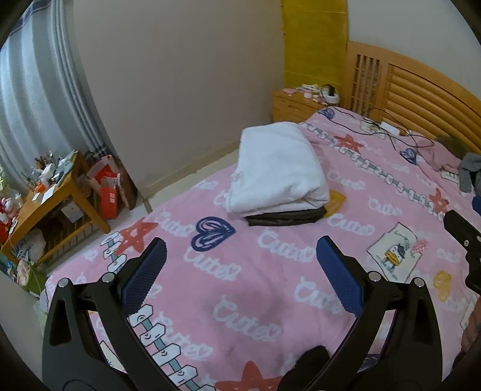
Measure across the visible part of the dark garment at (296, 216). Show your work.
Actual size ≈ 21.2 cm
Opposite edges: (247, 223), (326, 213)
Apparent size = sqrt((326 - 247)^2 + (223 - 213)^2) = 80 px
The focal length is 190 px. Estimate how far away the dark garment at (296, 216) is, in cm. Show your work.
Depth = focal length * actual size / apparent size = 190 * 21.2 / 80 = 50.4 cm
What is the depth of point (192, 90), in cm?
103.5
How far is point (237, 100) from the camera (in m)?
1.277
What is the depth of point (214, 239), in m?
0.464
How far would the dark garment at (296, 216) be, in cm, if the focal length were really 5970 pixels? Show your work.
Depth = focal length * actual size / apparent size = 5970 * 21.2 / 80 = 1582.0 cm
